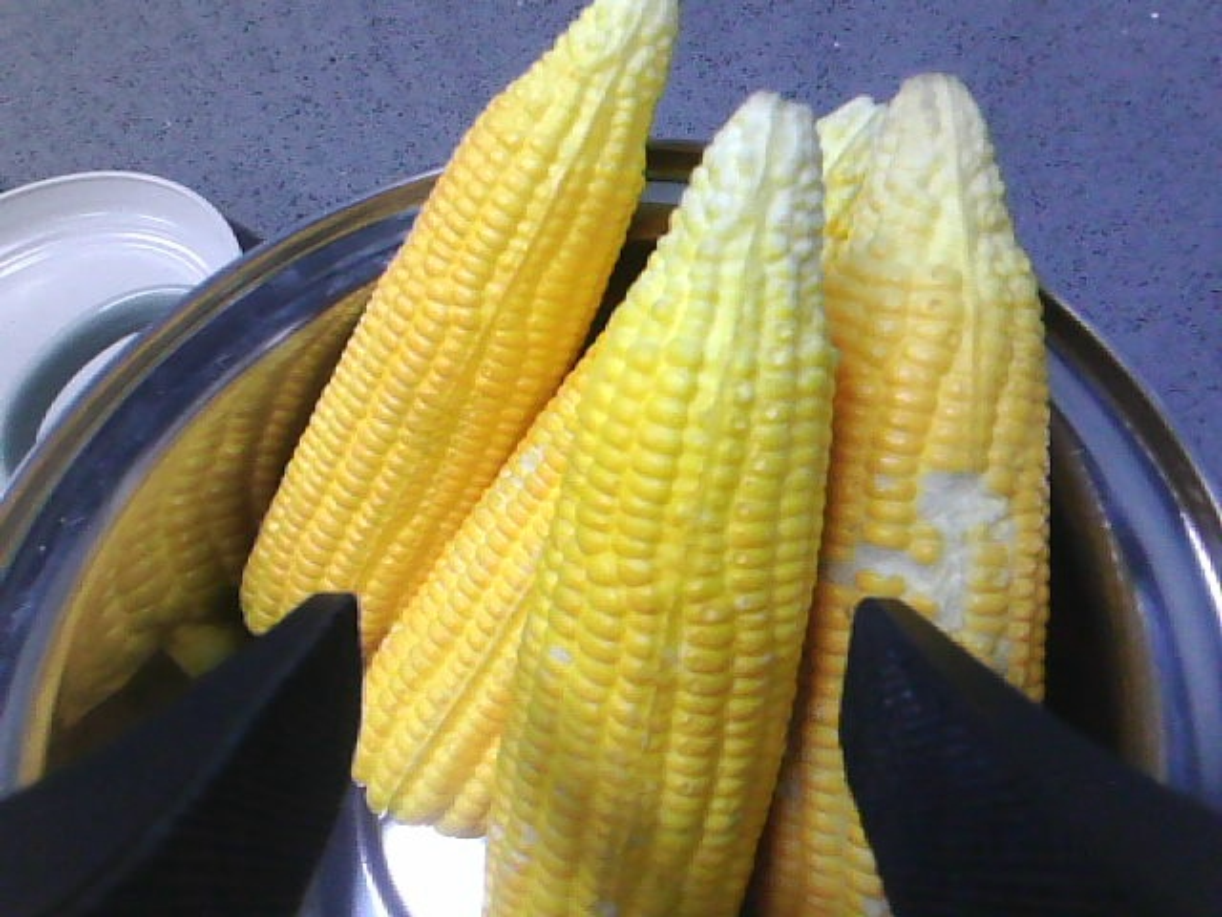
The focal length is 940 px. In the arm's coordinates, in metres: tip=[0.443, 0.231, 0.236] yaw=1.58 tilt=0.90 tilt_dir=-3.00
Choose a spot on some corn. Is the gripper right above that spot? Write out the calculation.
Corn: pixel (669, 600)
Spot straight below the gripper: (642, 734)
Error right in the image ≈ 0.006 m
Error up in the image ≈ 0.017 m
Image right, in the arm's axes = (cos(yaw), sin(yaw)) = (cos(1.58), sin(1.58)) = (-0.009, 1.000)
Image up, in the arm's axes = (-sin(yaw), cos(yaw)) = (-1.000, -0.009)
Move = error right × image right + error up × image up = 0.006 × (-0.009, 1.000) + 0.017 × (-1.000, -0.009) = (-0.017, 0.006) m
New position = tip + move = (0.443, 0.231) + (-0.017, 0.006) = (0.426, 0.237) m
Distance to move = √((-0.017)² + 0.006²) = 0.018 m
Lined up (within 0.02 m)? 0.018 < 0.02, so yes
